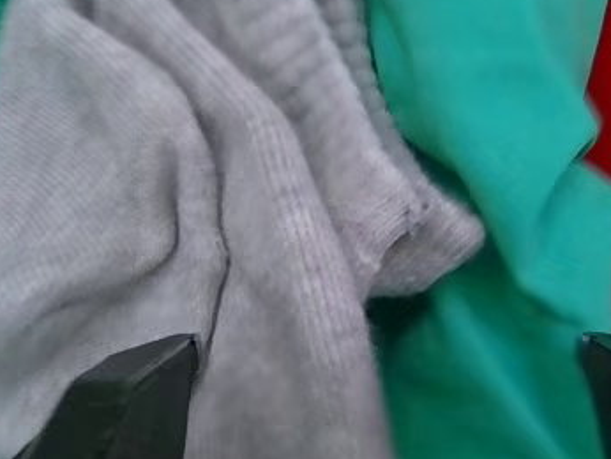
Can you tell if the spot at (362, 170) is more than 0.065 metres away from the camera?
Answer: Yes
How far back from the lens is the spot at (43, 131)?
Answer: 0.124 metres
Any idea how far the spot at (82, 143) is from the spot at (138, 32)?
Answer: 0.022 metres
Distance between the spot at (128, 308) and the spot at (362, 170) please
Answer: 0.045 metres
